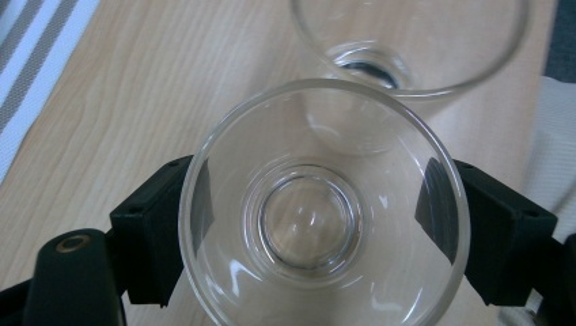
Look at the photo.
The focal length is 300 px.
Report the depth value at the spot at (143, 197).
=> Maybe 71 mm.
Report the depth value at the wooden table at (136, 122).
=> Maybe 177 mm.
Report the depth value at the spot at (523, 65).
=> Maybe 173 mm.
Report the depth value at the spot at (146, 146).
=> Maybe 174 mm.
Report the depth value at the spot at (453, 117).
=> Maybe 169 mm.
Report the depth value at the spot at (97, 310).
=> Maybe 48 mm.
